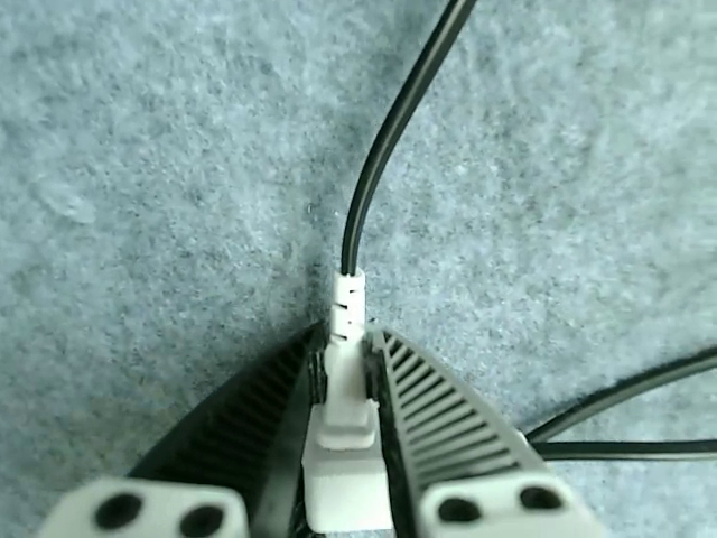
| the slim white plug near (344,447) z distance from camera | 0.12 metres |
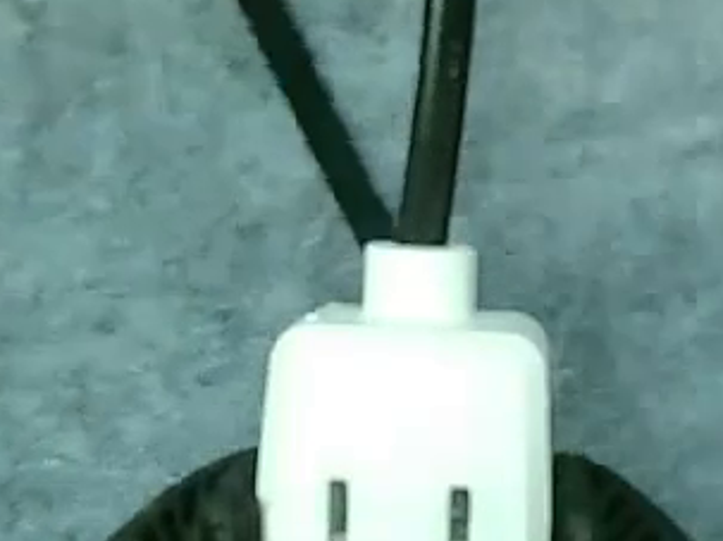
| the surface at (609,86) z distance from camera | 0.14 metres |
